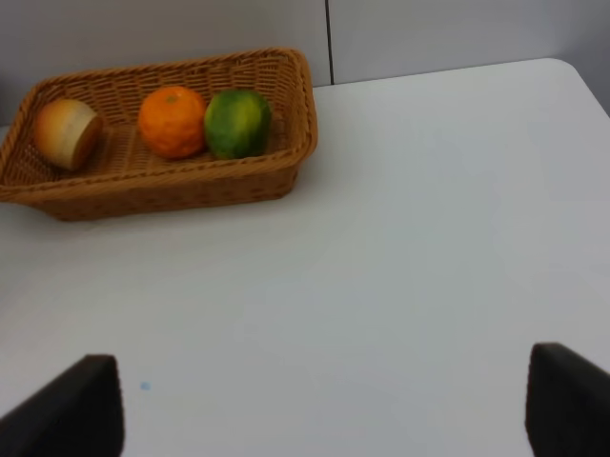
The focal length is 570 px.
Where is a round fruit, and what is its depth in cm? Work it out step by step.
Location: (170, 119)
Edge pixels: (172, 87), (172, 158)
Apparent size = 158 − 87 = 71 px
Physical size ≈ 7.1 cm
Distance from the camera = focal length × physical size ÷ apparent size = 570 × 7.1 ÷ 71 = 57.0 cm
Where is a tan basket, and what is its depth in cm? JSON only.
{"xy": [124, 180], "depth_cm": 50.3}
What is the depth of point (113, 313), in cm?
48.1
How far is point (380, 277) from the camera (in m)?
0.479
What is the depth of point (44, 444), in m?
0.090
